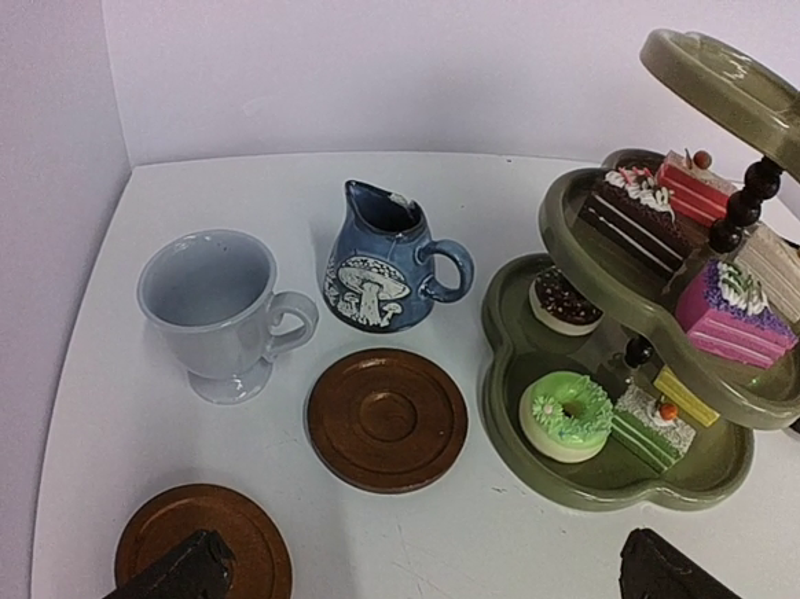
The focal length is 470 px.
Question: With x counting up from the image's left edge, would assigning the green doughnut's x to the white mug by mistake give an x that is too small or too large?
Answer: too large

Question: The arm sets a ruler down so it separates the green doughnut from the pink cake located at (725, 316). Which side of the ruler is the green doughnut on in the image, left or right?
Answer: left

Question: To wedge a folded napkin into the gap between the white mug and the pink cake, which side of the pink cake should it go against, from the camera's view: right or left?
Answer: left

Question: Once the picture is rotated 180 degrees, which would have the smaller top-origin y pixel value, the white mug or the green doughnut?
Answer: the green doughnut

